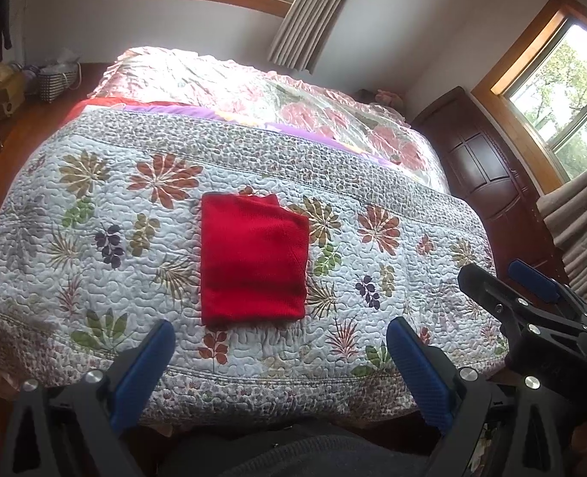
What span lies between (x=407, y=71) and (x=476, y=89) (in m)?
0.71

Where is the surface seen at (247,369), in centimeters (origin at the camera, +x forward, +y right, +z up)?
(44.8, -8.5, -24.7)

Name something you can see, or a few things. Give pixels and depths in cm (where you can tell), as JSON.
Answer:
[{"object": "person", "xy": [315, 467]}, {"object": "floral quilt", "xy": [67, 226], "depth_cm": 37.8}]

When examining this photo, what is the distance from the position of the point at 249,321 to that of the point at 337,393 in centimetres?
25.4

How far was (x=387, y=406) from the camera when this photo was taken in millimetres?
552

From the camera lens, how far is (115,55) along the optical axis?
4.368 feet

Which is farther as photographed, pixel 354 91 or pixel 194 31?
pixel 354 91

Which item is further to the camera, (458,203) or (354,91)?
(354,91)

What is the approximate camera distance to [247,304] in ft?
1.61

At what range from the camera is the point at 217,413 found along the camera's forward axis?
394 millimetres

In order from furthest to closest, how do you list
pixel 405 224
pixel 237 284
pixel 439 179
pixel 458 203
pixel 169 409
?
pixel 439 179, pixel 458 203, pixel 405 224, pixel 237 284, pixel 169 409

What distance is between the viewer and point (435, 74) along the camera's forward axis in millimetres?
1678

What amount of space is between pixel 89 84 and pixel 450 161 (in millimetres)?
2727

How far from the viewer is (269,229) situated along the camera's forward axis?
57.7 centimetres

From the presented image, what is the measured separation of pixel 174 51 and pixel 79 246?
132.9 centimetres

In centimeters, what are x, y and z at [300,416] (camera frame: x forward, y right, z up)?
(46.5, 2.0, -37.7)

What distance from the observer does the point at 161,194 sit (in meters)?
0.51

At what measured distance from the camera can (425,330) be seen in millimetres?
653
